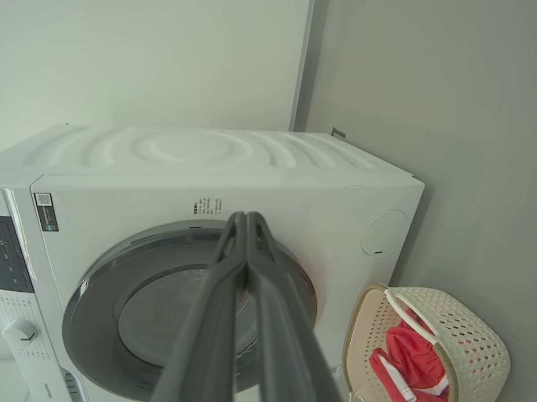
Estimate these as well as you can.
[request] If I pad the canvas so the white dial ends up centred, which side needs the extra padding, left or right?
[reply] left
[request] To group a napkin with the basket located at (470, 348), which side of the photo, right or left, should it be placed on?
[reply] right
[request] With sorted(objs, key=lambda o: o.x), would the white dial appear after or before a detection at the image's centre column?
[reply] before
